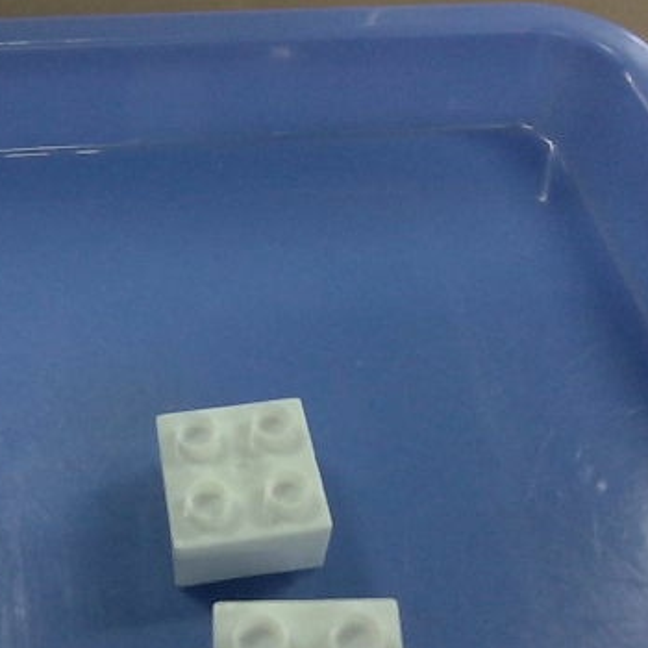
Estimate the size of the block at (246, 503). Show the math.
Actual span: about 3.5 cm
Endpoints: (234, 405), (255, 572)
Span in the image = sqrt((255 - 234)^2 + (572 - 405)^2) = 168 px
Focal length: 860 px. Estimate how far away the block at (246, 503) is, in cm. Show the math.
Depth = focal length * actual span / span in the image = 860 * 3.5 / 168 = 17.9 cm
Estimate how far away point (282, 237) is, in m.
0.243
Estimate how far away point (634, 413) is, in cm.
21.2
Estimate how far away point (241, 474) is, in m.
0.175
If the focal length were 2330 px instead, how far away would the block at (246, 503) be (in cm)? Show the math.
Depth = focal length * actual span / span in the image = 2330 * 3.5 / 168 = 48.5 cm
